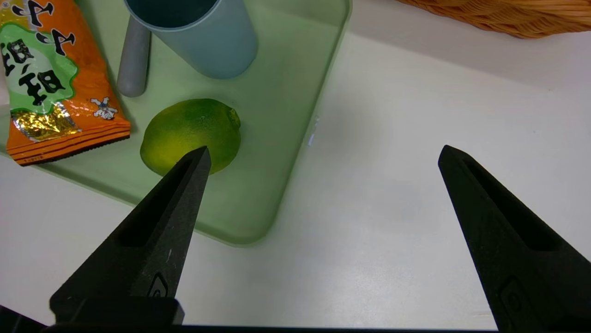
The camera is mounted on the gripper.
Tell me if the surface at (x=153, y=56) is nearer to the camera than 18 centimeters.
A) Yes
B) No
B
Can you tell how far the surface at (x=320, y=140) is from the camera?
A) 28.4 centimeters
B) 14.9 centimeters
A
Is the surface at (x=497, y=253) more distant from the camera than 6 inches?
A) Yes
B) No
B
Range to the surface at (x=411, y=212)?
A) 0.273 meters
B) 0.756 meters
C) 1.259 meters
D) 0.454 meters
A
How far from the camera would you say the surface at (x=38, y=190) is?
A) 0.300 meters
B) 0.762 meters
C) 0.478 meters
A
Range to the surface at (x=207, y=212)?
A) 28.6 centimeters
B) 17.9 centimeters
A
